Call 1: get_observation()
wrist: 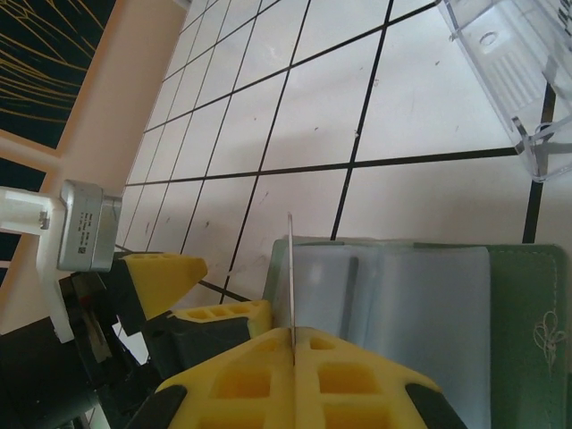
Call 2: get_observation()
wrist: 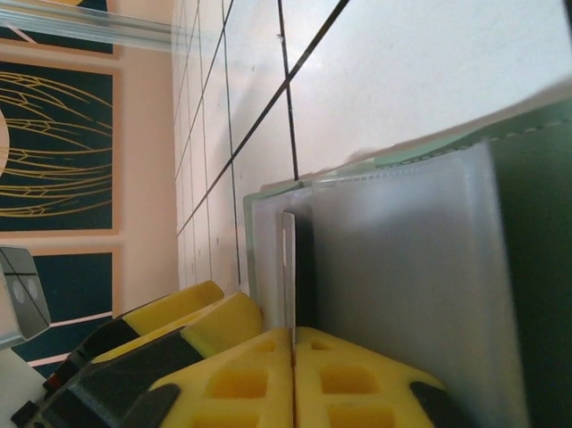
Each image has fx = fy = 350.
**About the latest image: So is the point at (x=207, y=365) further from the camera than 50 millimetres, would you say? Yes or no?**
yes

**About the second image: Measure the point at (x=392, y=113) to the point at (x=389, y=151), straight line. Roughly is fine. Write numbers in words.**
nine millimetres

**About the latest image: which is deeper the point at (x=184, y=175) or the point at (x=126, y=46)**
the point at (x=126, y=46)

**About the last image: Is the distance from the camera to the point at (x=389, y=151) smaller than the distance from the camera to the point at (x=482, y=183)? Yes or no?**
no

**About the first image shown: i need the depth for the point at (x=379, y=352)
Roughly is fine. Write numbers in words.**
one hundred fifty-nine millimetres

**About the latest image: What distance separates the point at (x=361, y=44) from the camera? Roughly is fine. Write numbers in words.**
ninety-eight millimetres

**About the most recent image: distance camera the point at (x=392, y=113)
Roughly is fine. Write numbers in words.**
eighty-six millimetres

